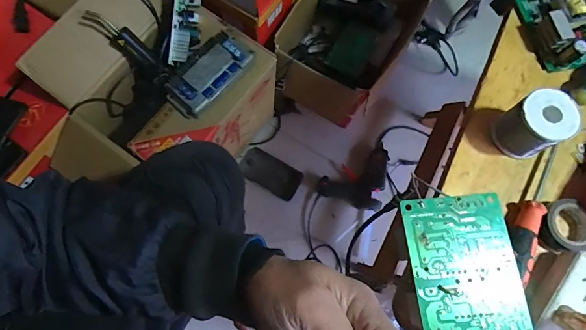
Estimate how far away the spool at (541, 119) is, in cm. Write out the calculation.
Edges: (493, 143), (576, 102)
True size ≈ 9.1 cm
Apparent size = √((576 - 493)² + (143 - 102)²) = 93 px
Focal length ≈ 360 px
Depth = focal length · true size / apparent size = 360 · 9.1 / 93 = 35.2 cm
